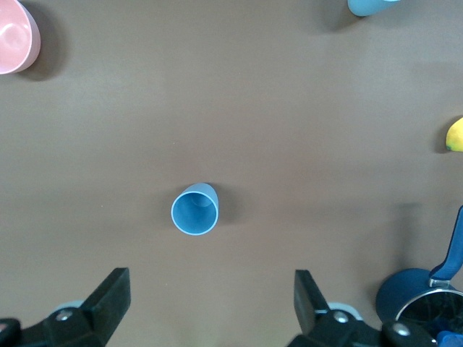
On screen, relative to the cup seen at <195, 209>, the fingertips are lower.
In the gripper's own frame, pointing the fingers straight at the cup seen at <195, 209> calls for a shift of 61 mm left and 56 mm down.
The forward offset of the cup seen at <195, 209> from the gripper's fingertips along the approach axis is 395 mm.
